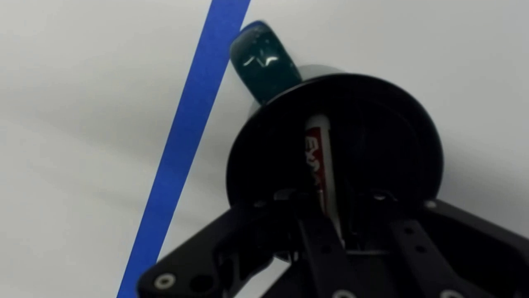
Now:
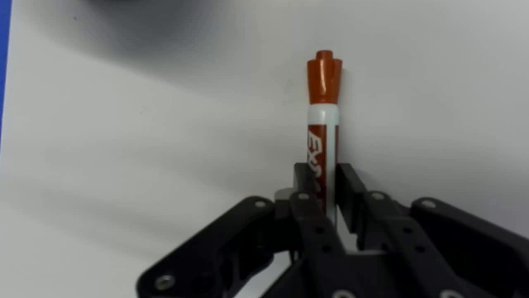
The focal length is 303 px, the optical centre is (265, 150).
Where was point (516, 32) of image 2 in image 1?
out of view
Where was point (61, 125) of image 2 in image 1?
hidden
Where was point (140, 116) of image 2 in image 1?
hidden
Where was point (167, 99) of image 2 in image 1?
hidden
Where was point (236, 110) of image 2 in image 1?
hidden
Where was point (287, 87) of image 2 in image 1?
hidden
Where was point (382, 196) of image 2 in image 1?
on the gripper
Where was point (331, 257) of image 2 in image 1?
on the gripper
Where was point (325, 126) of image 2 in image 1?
moved
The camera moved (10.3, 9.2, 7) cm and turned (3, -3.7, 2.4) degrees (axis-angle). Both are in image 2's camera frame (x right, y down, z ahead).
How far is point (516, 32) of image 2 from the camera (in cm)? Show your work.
Match in image 1: out of view, so can't triangulate
Depth ≈ 16.0 cm
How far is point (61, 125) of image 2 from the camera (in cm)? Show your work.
Match in image 1: hidden, so can't triangulate
Depth ≈ 18.7 cm
